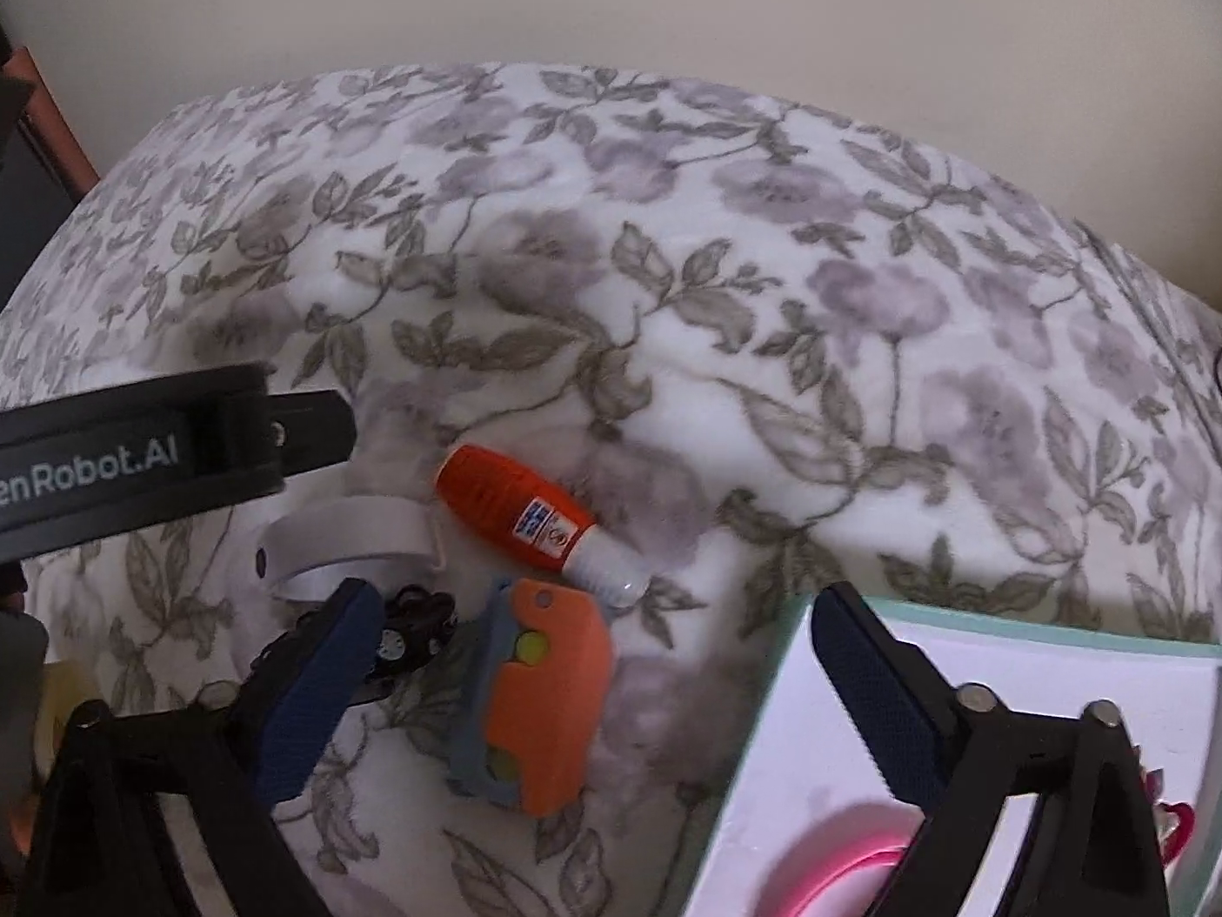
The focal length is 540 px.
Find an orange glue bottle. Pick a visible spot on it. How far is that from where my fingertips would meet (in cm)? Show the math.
Where the fingertips would meet: pixel (597, 575), depth ≈ 12.9 cm
Orange glue bottle: pixel (527, 516), depth ≈ 16.3 cm
Ahead = object depth − fingertip depth = 16.3 − 12.9 = 3.4 cm
Right of the fingertips ≈ -2.1 cm
Down from the fingertips ≈ -0.9 cm
Distance = √(ahead² + right² + down²) = √(3.4² + (-2.1)² + (-0.9)²) = 4.1 cm
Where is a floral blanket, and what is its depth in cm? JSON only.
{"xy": [807, 351], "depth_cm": 19.9}
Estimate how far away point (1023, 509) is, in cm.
15.7
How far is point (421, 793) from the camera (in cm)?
14.1
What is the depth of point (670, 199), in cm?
24.7
